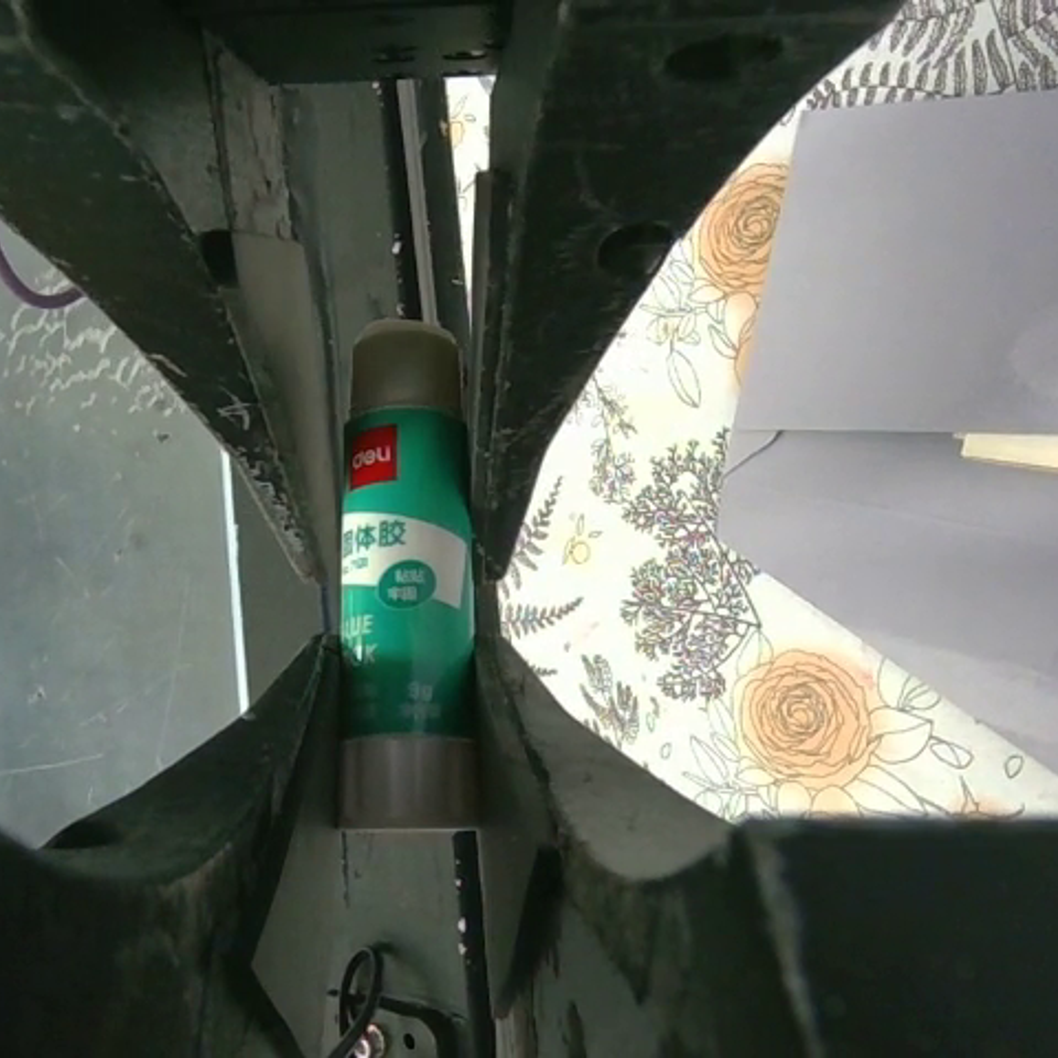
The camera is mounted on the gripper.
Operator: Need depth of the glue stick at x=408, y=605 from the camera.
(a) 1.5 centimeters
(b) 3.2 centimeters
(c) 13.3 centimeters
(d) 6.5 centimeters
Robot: c
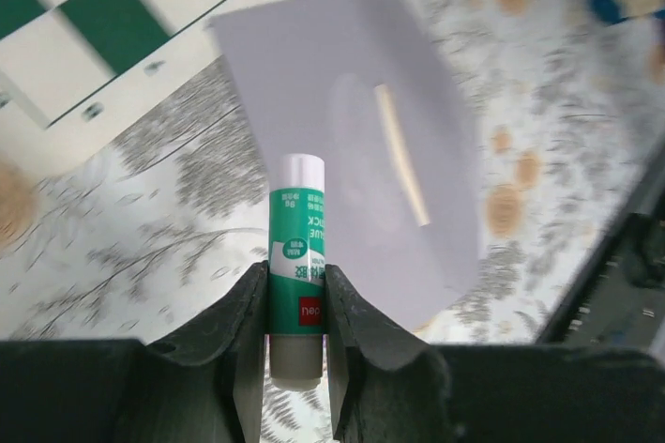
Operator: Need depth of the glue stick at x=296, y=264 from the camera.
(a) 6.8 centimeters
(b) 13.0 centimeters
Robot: b
